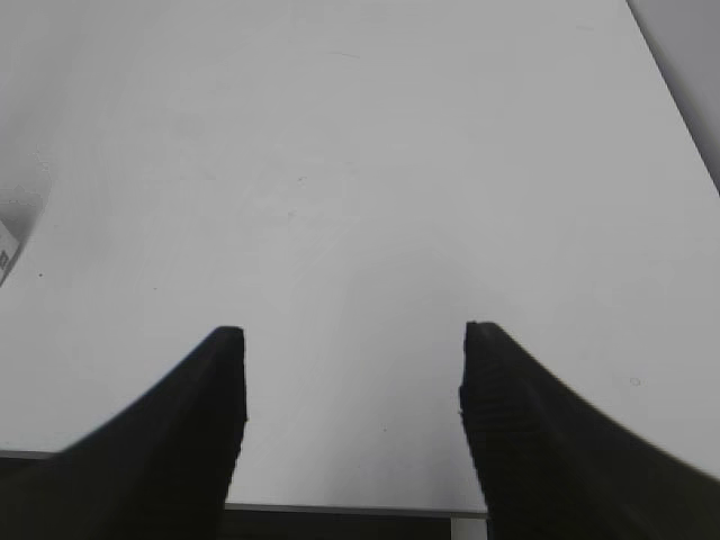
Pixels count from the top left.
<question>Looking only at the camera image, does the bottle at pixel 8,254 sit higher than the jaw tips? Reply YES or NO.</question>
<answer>YES</answer>
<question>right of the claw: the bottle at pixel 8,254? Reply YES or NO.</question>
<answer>NO</answer>
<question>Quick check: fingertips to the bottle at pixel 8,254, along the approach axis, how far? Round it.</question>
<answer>0.27 m</answer>
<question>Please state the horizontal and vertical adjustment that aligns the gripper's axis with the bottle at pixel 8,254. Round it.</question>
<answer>0.24 m to the left, 0.09 m down</answer>
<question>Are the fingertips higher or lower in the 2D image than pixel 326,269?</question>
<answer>lower</answer>
